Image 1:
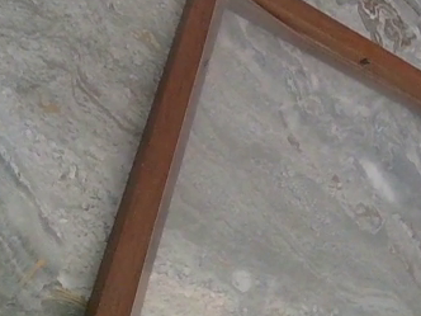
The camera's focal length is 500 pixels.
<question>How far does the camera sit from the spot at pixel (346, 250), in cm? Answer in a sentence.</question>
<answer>The spot at pixel (346, 250) sits about 27.7 centimeters away.</answer>
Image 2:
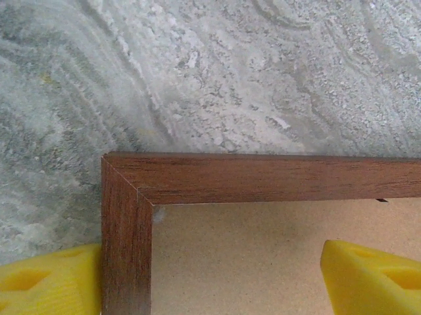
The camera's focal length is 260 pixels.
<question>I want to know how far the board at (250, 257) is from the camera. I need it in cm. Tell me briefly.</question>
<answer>Approximately 10.2 centimeters.</answer>
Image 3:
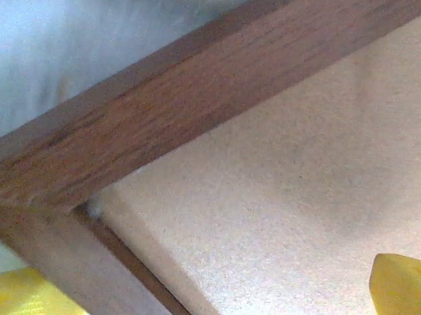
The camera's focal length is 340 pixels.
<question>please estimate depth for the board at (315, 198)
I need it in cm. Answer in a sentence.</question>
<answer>That's 10.3 centimeters.</answer>
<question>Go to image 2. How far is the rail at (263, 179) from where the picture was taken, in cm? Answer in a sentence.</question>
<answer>Its depth is about 8.5 centimeters.</answer>
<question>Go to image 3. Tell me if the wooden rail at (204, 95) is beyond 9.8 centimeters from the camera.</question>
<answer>No.</answer>
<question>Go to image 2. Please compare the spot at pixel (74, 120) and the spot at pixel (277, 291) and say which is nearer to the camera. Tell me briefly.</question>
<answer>The spot at pixel (74, 120), it seems.</answer>
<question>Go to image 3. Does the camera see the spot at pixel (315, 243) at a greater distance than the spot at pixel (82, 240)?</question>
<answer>Yes.</answer>
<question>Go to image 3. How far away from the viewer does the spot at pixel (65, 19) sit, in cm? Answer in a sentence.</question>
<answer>It's about 6.6 centimeters away.</answer>
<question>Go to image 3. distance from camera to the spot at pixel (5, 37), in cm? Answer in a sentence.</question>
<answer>It's about 6.6 centimeters away.</answer>
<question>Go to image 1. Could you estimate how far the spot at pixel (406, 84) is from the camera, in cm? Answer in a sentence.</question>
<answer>The depth is 33.1 centimeters.</answer>
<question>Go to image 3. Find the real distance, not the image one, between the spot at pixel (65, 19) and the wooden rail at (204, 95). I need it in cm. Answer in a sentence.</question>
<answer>That's roughly 3.1 centimeters.</answer>
